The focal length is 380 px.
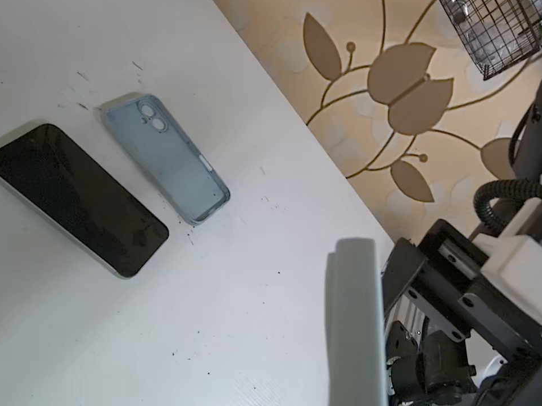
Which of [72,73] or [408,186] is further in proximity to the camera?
[408,186]

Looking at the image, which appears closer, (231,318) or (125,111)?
(231,318)

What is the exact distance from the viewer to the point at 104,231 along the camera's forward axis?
0.408 metres

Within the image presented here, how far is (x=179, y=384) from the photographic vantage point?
0.390 m

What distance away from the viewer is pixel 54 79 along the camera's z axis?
0.457 m

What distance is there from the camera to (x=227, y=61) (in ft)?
2.112

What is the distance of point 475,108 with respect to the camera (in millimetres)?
608

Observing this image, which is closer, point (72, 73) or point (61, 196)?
point (61, 196)

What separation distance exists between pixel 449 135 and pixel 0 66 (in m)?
0.614

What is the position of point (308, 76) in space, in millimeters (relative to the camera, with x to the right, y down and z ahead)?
(78, -223, 738)

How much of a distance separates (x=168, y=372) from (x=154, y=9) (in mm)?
454

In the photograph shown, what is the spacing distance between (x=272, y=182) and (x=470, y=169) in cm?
37.8

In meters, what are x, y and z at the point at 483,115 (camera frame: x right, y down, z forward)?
(0.371, -0.144, 0.608)

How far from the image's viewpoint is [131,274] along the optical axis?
0.406m

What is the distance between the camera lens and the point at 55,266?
1.240ft

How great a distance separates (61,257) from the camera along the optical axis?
38.3 centimetres

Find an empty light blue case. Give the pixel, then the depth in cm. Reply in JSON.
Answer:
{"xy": [166, 157], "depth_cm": 49.3}

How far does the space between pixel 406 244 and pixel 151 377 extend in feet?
0.912
